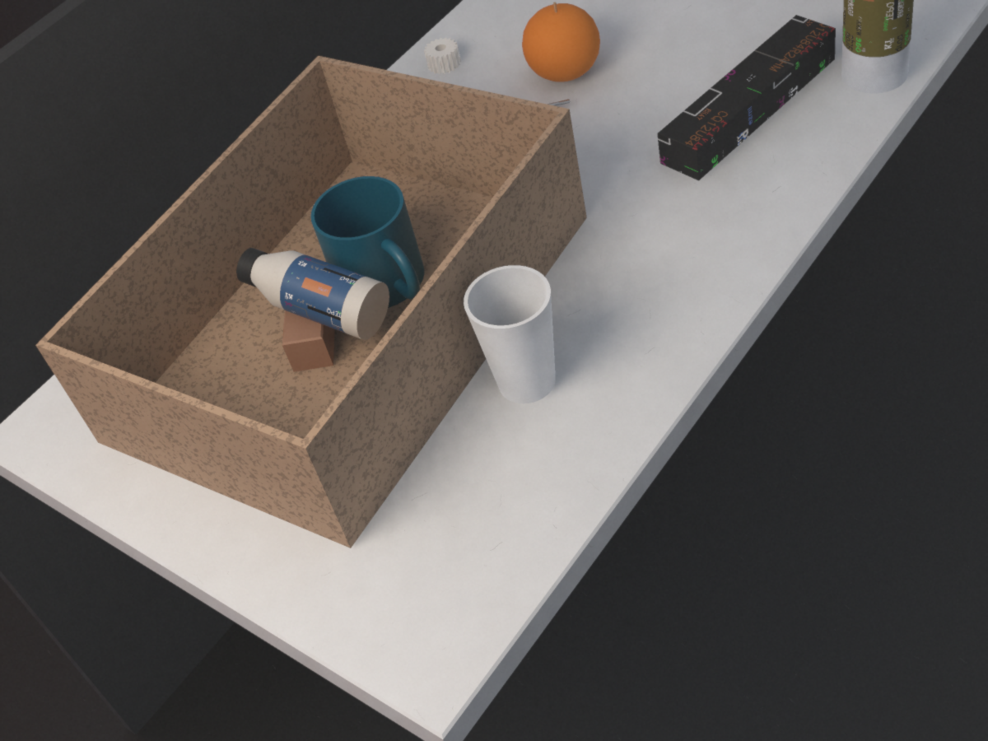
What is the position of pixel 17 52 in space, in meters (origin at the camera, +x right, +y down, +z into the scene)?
(-0.443, -0.296, 1.214)

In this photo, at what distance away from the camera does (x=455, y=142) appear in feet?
3.818

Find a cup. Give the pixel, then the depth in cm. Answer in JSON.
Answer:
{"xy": [519, 343], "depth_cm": 96.4}

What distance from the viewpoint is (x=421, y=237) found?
3.848ft

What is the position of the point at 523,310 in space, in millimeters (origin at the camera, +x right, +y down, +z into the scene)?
(23, -46, 1016)

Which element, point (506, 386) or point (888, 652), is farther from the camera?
point (888, 652)

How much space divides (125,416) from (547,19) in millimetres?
558

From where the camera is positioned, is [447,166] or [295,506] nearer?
[295,506]

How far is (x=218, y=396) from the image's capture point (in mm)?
1085

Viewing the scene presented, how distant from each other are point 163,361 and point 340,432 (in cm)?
27.4

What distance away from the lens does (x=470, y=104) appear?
1117mm

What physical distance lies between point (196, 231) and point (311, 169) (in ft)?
0.511

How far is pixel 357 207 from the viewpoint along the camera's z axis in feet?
3.718

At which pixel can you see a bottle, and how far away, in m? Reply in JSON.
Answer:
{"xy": [317, 291], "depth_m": 1.037}

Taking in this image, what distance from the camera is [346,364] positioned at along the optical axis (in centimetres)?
108.4

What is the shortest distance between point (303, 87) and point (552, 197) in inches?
10.19

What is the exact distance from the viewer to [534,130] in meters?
1.100

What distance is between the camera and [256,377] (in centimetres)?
109.2

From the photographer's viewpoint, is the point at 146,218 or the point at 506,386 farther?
the point at 146,218
